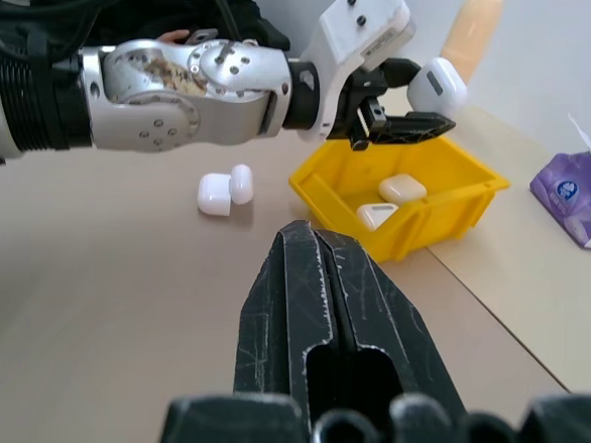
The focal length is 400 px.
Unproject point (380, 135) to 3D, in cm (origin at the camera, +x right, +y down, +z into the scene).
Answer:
(6.3, -6.3, 29.4)

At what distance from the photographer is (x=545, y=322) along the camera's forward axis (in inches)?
13.74

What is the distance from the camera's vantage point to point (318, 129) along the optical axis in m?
0.279

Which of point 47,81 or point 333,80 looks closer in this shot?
point 47,81

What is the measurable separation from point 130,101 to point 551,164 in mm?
496

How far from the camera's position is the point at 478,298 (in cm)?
35.6

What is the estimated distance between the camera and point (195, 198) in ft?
1.262

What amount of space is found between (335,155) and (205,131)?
154 mm

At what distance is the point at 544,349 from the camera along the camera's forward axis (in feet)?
1.069

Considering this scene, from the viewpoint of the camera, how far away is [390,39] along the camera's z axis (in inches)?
9.34

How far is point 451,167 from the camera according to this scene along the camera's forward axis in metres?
0.419

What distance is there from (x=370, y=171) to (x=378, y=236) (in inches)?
4.75

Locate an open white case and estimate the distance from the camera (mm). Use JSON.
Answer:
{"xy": [218, 191], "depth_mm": 362}

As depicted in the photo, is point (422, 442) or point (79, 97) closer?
point (422, 442)

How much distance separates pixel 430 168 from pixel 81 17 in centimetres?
35.0

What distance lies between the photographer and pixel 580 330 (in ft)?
1.147

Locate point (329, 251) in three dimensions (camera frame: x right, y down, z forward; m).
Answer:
(0.007, 0.006, 0.078)

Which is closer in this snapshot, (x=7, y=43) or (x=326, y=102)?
(x=7, y=43)
